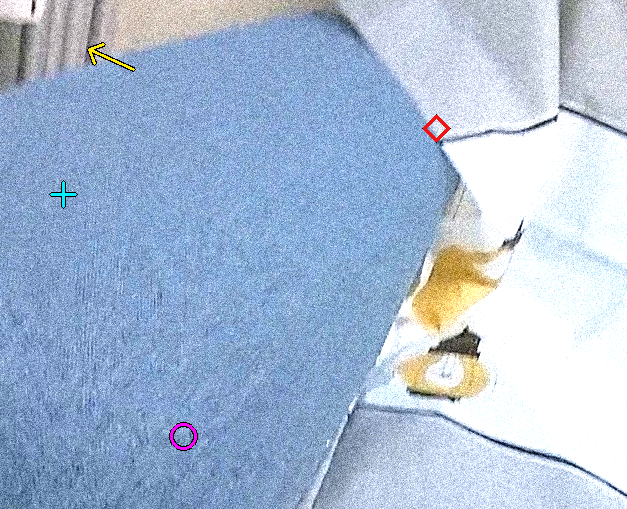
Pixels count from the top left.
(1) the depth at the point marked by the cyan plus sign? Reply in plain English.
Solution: It's 18.0 cm away.
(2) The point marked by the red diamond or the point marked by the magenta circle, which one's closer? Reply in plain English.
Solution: The point marked by the magenta circle is the nearer one.
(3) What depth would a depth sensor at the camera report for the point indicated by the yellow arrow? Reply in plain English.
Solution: Estimated at 79.1 cm.
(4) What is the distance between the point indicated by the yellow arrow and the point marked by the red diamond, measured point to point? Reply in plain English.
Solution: Just about 55.3 cm.
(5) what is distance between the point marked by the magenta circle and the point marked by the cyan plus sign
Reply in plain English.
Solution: approx 7.6 cm
